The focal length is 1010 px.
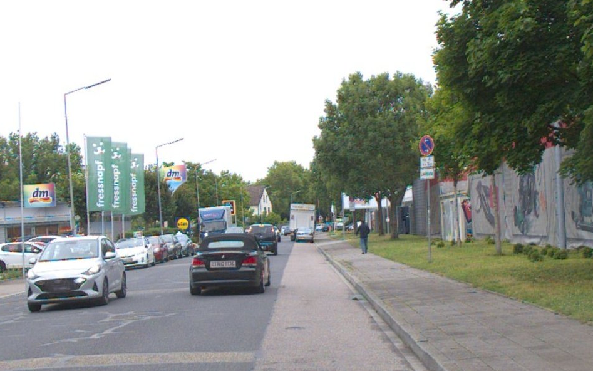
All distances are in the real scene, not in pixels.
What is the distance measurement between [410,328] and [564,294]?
363 cm

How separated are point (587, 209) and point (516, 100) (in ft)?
41.4

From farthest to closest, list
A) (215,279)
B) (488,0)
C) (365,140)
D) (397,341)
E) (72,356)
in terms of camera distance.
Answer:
(365,140)
(215,279)
(488,0)
(397,341)
(72,356)

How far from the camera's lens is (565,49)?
1845cm

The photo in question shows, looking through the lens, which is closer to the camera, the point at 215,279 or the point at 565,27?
the point at 565,27

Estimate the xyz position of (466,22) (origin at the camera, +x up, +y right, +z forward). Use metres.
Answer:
(3.08, 3.39, 20.24)

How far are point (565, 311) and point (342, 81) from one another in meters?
53.0

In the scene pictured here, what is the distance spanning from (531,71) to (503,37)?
89cm

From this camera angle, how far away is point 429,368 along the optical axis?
36.4ft

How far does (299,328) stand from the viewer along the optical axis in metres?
15.2

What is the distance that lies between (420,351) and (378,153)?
5003 centimetres

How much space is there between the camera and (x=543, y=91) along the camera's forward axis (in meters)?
22.9

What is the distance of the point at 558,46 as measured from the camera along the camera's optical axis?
18.6 meters

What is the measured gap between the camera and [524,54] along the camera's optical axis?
18.7 meters

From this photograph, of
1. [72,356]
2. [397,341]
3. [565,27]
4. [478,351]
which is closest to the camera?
[478,351]

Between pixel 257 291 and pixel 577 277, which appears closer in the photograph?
pixel 577 277

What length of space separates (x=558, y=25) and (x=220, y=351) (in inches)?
382

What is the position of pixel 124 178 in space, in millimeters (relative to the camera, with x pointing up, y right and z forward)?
(357, -10310, 60669)

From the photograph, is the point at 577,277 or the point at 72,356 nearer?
the point at 72,356

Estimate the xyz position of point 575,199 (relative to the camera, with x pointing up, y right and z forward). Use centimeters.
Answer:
(-43, 881, 3202)

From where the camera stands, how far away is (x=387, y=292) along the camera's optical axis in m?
21.0

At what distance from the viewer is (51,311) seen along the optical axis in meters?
21.1

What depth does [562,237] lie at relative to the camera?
3058 cm
